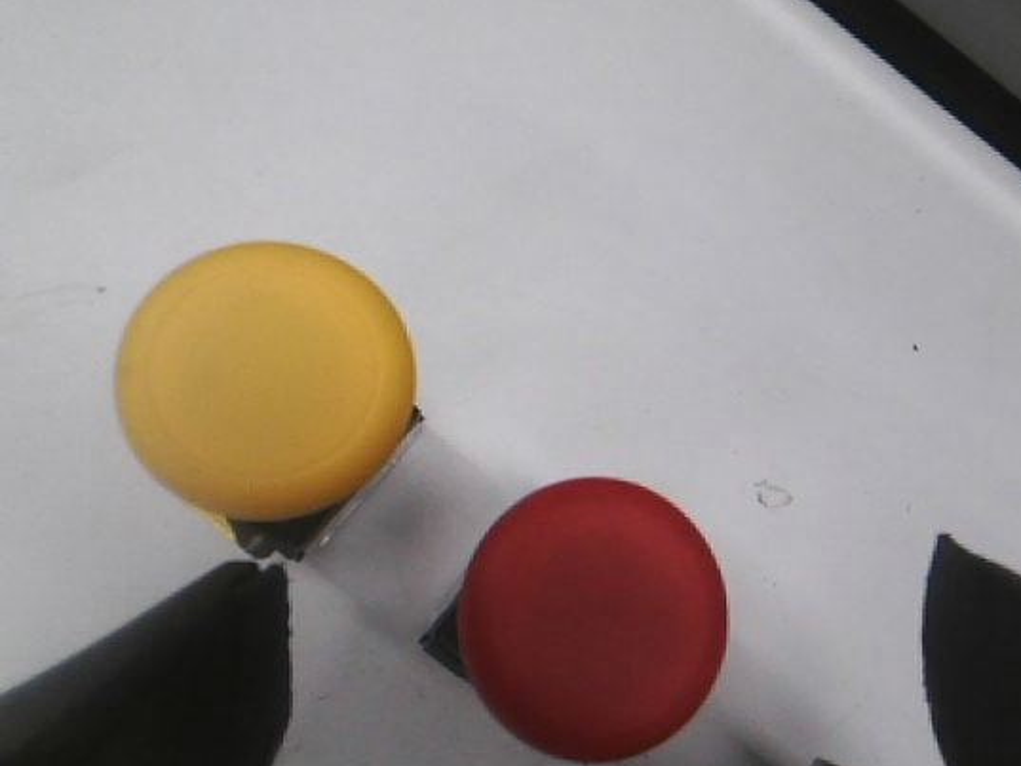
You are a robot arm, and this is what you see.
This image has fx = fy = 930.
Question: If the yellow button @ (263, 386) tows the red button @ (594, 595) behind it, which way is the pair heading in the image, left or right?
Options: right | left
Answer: left

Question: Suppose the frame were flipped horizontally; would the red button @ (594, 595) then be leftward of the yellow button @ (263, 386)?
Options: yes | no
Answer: yes

